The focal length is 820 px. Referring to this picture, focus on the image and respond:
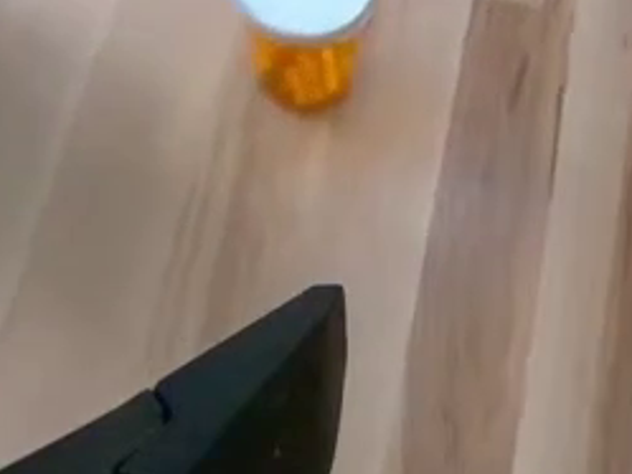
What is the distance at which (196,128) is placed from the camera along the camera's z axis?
314 millimetres

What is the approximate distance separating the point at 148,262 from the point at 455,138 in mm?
120

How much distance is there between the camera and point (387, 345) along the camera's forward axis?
0.957 feet

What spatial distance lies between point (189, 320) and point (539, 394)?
4.89 inches

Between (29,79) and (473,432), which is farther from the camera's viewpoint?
(29,79)

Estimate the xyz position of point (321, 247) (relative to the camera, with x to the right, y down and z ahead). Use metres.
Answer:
(0.003, 0.003, 0.301)

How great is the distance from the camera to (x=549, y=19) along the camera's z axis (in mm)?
327

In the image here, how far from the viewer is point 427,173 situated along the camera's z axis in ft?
1.013

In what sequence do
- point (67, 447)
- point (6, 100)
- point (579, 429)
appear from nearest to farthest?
point (67, 447), point (579, 429), point (6, 100)

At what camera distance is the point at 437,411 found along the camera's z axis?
11.22 inches

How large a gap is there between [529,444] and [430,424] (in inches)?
1.39

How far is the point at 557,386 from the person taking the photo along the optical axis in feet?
0.940

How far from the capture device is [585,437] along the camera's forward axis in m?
0.282

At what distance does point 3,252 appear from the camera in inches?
11.88

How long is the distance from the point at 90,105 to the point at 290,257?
9.2 cm

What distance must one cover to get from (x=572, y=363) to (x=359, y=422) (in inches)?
3.10

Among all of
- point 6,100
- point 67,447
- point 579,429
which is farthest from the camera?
point 6,100

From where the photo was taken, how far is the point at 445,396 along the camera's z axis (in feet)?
0.939

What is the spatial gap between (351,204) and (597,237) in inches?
3.71

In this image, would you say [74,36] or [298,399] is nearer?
[298,399]

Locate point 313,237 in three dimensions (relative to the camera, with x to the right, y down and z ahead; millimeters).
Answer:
(0, 0, 303)

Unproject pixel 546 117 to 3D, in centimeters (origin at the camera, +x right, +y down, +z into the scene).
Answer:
(9.1, -4.7, 31.5)
